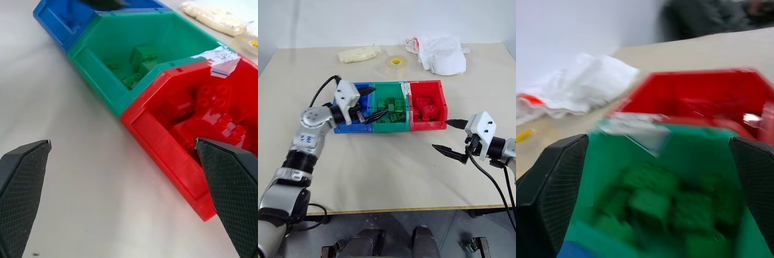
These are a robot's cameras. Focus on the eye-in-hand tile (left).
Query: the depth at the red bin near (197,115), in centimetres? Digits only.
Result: 22.8
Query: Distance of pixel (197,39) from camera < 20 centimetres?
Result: No.
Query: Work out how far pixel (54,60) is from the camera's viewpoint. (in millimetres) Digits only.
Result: 303
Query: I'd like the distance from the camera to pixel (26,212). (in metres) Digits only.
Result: 0.071
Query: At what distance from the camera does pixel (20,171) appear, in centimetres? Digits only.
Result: 6.7
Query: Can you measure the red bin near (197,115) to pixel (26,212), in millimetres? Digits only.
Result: 196
